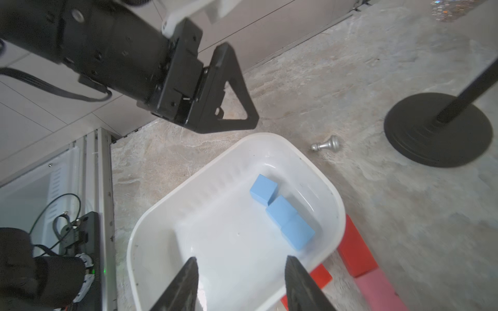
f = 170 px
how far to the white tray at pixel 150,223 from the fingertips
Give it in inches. 7.7 inches away.
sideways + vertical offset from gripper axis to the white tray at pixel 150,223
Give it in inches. Move the gripper 5.0 inches left and 3.4 inches down.
